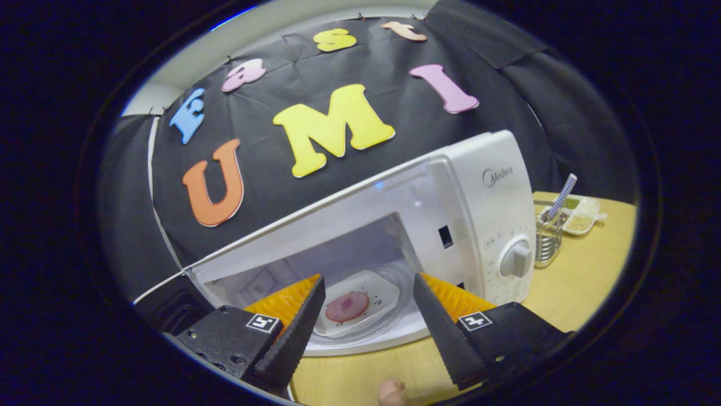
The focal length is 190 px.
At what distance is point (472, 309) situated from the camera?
7.9 cm

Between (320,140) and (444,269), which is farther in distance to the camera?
(320,140)

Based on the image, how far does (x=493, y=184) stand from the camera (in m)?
0.11

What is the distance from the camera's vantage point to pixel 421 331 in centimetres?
17.2

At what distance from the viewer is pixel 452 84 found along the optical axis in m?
0.51

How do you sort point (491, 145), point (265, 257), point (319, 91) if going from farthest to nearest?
1. point (319, 91)
2. point (265, 257)
3. point (491, 145)

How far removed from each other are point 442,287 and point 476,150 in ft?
0.39

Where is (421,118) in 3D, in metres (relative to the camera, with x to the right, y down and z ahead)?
(0.207, -0.349, 0.538)

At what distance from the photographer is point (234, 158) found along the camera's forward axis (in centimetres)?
53.0

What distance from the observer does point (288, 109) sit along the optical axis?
1.711 feet

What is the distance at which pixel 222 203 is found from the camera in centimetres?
53.7

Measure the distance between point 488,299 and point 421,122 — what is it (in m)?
0.61

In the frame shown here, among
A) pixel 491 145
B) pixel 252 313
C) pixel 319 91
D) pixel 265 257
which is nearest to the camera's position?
pixel 252 313

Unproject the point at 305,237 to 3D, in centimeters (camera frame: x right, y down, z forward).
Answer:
(-4.9, 2.9, 14.8)

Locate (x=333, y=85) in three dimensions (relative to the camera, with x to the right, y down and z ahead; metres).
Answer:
(-0.105, -0.509, 0.521)

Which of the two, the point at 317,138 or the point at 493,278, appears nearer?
the point at 493,278

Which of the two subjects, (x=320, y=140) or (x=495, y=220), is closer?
(x=495, y=220)

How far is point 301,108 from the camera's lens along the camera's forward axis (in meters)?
0.52

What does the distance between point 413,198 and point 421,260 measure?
0.219 feet

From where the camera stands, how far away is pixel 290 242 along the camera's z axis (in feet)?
0.49

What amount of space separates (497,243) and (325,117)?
1.997 feet

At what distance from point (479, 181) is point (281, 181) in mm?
559

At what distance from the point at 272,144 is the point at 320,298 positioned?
0.59 meters
